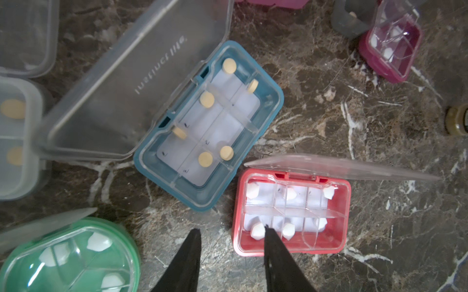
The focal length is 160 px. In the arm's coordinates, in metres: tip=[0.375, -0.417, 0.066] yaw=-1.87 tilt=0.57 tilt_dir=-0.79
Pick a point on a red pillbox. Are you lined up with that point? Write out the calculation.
Red pillbox: pixel (291, 214)
Where the gripper would land: (215, 209)
Gap right in the picture ≈ 0.071 m
Gap up in the picture ≈ -0.010 m
Picture right, in the arm's axes = (cos(yaw), sin(yaw)) = (cos(-1.87), sin(-1.87)) = (-0.295, -0.956)
Picture up, in the arm's axes = (-sin(yaw), cos(yaw)) = (0.956, -0.295)
Move = gap right · picture right + gap up · picture up = 0.071 · (-0.295, -0.956) + (-0.010) · (0.956, -0.295) = (-0.031, -0.065) m
New position = tip + move = (0.375, -0.417) + (-0.031, -0.065) = (0.344, -0.482) m
Distance to move = √((-0.031)² + (-0.065)²) = 0.072 m
Lined up (within 0.02 m)? 0.072 ≥ 0.02, so no
